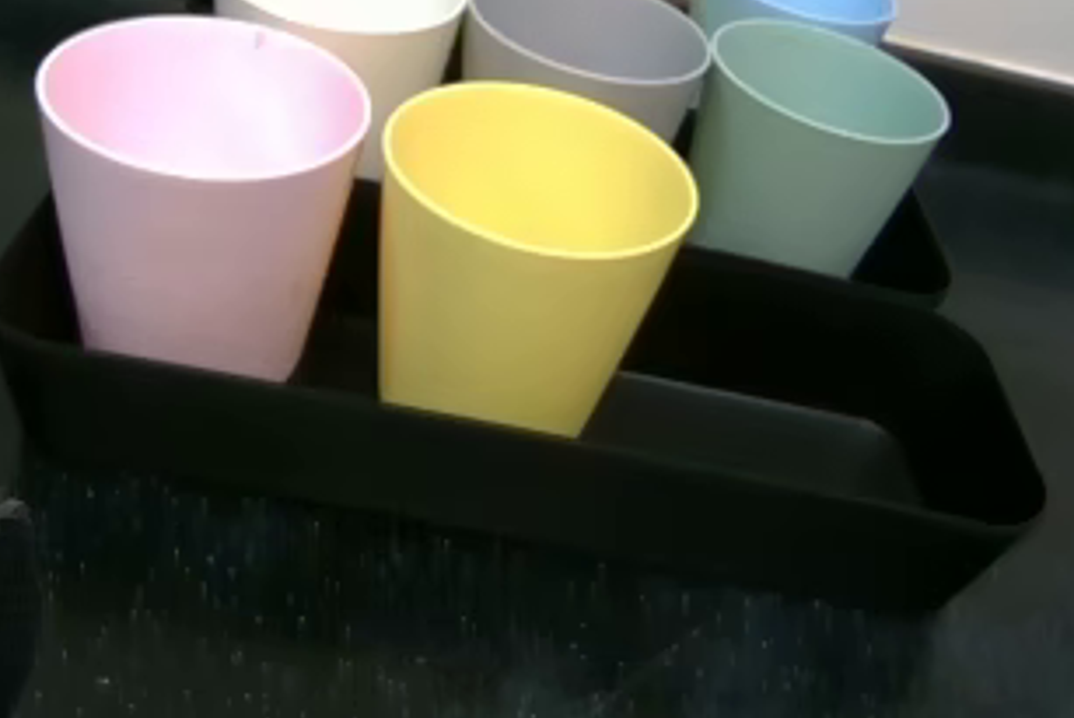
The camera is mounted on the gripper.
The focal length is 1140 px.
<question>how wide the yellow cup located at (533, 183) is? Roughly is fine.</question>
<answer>Probably around 64 millimetres.</answer>
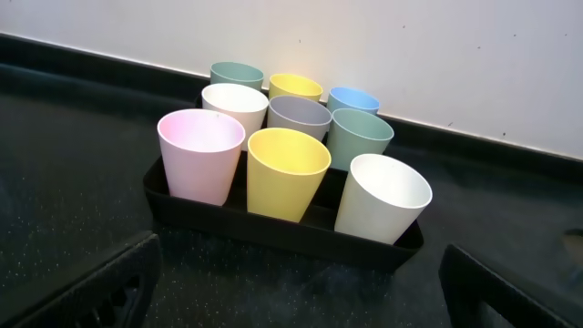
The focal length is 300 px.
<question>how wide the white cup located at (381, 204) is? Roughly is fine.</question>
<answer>Probably around 66 millimetres.</answer>
